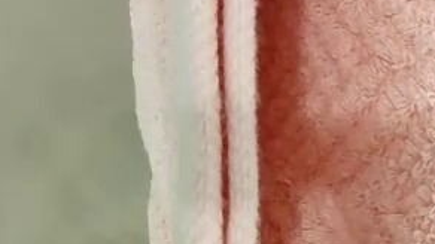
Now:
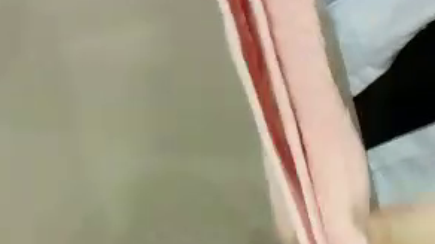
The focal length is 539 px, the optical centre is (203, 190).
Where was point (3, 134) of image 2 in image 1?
[5, 12]
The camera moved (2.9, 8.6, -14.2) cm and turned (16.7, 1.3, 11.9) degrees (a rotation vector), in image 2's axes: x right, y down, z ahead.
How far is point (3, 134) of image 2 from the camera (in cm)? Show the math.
In image 1: (5, 12)
Lens distortion: too large to triangulate
Depth by eye ≈ 65.6 cm
